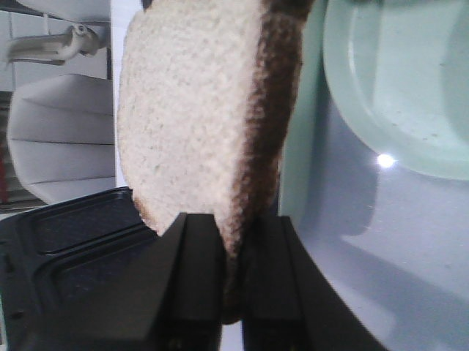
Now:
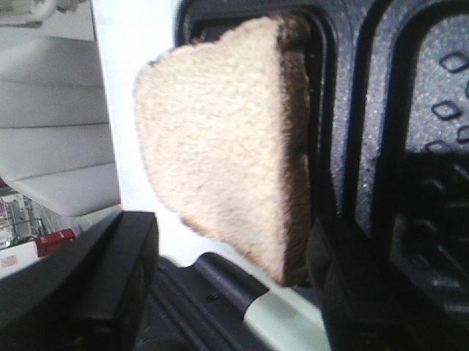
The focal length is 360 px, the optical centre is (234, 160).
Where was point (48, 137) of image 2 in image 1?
[63, 152]
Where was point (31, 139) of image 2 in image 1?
[49, 152]
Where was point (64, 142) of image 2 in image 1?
[75, 156]
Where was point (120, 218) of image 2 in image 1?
on the gripper
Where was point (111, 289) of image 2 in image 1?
on the gripper
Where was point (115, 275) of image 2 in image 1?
on the gripper
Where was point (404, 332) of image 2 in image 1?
on the gripper
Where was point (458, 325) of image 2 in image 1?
on the gripper
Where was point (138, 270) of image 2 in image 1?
on the gripper
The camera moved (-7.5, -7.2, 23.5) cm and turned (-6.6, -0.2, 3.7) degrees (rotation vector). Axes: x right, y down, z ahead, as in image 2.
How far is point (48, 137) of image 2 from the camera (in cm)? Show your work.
In image 1: (63, 152)
Lens distortion: small
Corrected for the turn = (63, 152) rotated by (6.6, 0.2, -3.7) degrees = (62, 121)
Shift in y = 121 − 137 = -16 px
Pixels from centre = 121 − 160 = -39 px
Depth = (focal length × move down − pixels from centre × move ahead) ÷ shift = (360 × (-7.2) − (-39) × 23.5) ÷ (-16) = (-2592 − (-916.5)) ÷ (-16) = -1675.5 ÷ (-16) = 104.7 cm
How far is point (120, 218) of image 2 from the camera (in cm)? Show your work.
In image 1: it moves with the camera, so can't triangulate
Depth ≈ 11.3 cm
